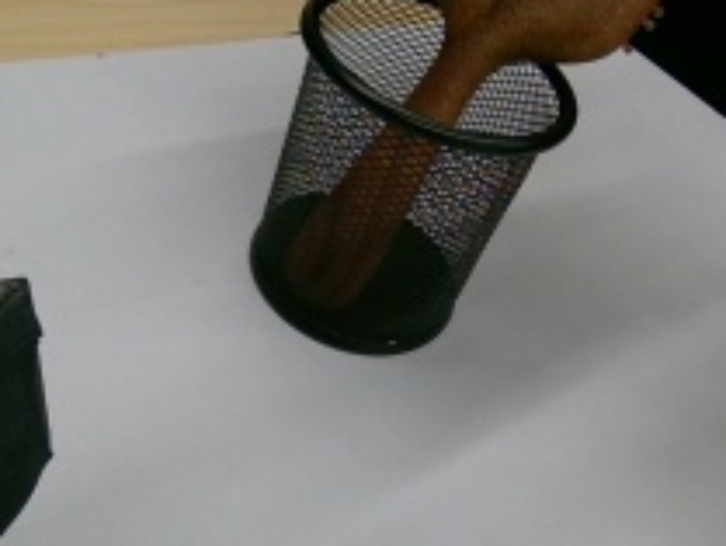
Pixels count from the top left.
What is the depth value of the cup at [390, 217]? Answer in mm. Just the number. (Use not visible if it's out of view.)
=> 234
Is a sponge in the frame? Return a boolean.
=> False
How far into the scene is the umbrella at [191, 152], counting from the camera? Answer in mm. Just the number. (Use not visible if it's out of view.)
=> not visible
